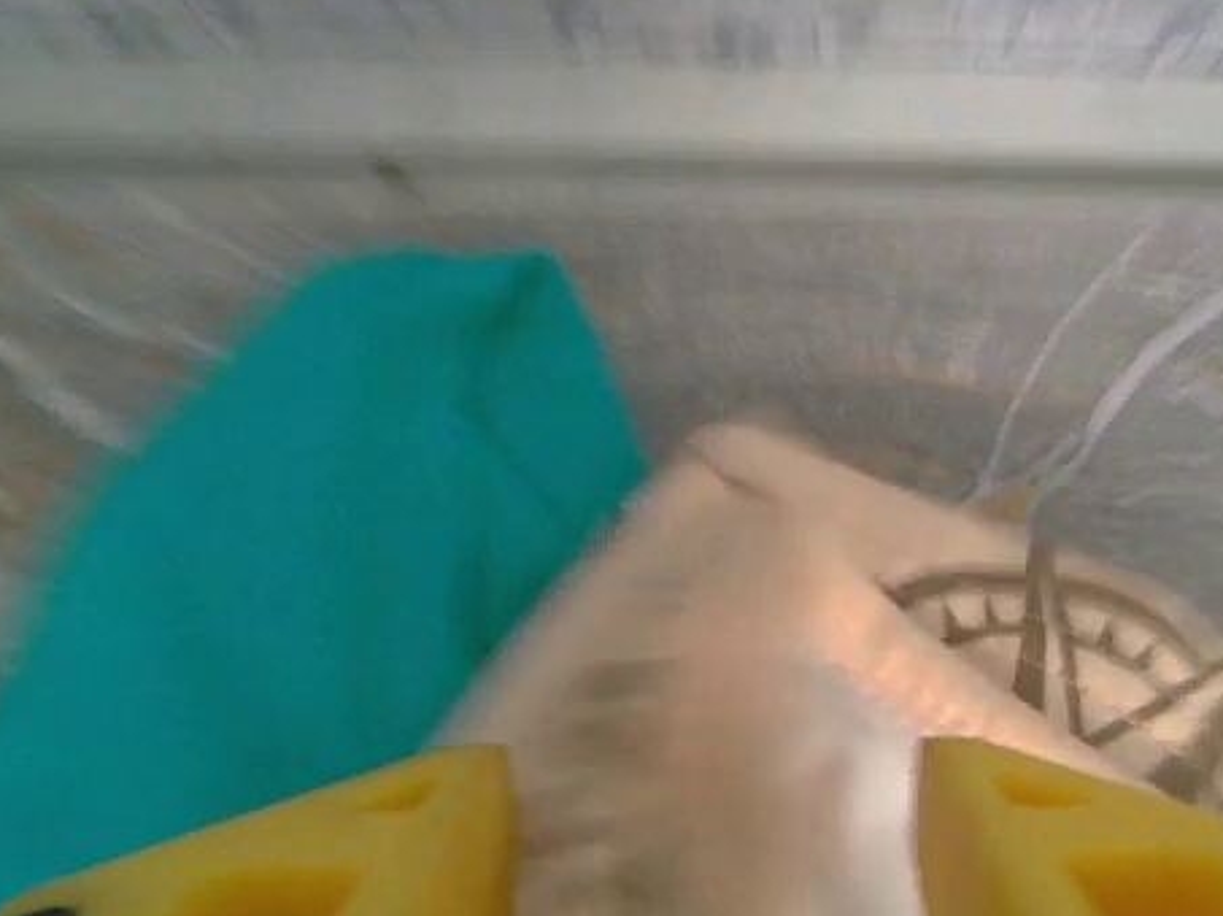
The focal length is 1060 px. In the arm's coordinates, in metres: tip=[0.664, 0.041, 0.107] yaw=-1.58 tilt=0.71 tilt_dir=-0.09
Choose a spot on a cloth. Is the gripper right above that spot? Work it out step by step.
Cloth: at (276, 595)
Spot straight below the gripper: (698, 785)
Error right in the image ≈ -0.048 m
Error up in the image ≈ 0.021 m
Image right, in the arm's axes = (cos(yaw), sin(yaw)) = (cos(-1.58), sin(-1.58)) = (-0.009, -1.000)
Image up, in the arm's axes = (-sin(yaw), cos(yaw)) = (1.000, -0.009)
Move = error right × image right + error up × image up = -0.048 × (-0.009, -1.000) + 0.021 × (1.000, -0.009) = (0.021, 0.048) m
Goal = tip + move = (0.664, 0.041) + (0.021, 0.048) = (0.685, 0.089) m
Distance to move = √(0.021² + 0.048²) = 0.052 m
Lined up (within 0.02 m)? 0.052 ≥ 0.02, so no
